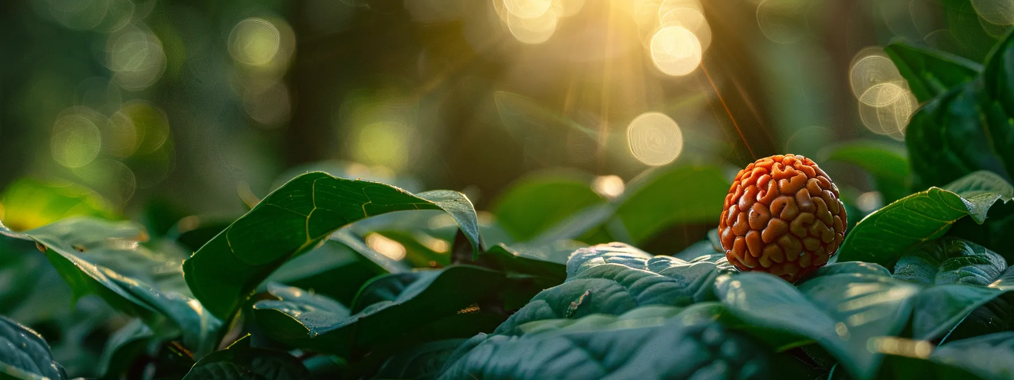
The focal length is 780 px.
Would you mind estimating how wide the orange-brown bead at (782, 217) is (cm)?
2.7 cm
